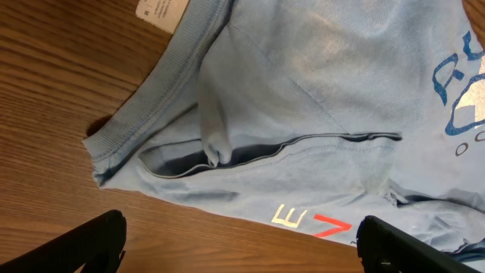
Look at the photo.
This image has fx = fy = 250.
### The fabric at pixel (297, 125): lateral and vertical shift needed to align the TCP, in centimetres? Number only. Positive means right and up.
(4.0, 0.1)

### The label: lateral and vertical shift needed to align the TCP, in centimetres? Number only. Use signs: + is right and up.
(-4.5, 7.5)

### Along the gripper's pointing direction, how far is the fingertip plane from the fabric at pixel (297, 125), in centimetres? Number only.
9.5

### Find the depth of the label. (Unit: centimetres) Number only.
13.7

